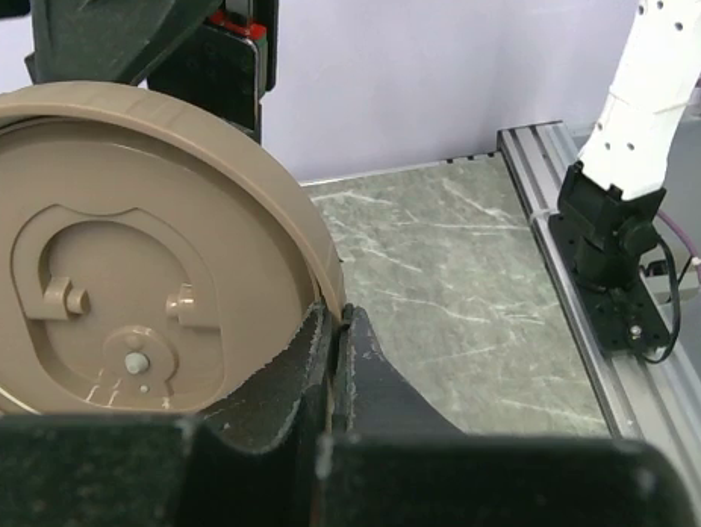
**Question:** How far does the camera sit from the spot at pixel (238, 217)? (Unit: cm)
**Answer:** around 13.1 cm

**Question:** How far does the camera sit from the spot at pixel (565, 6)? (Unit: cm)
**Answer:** around 71.7 cm

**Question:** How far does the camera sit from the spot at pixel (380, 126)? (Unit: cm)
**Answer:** around 82.9 cm

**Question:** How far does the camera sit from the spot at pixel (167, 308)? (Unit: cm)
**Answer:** around 14.5 cm

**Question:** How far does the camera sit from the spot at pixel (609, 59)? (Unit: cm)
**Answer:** around 77.2 cm

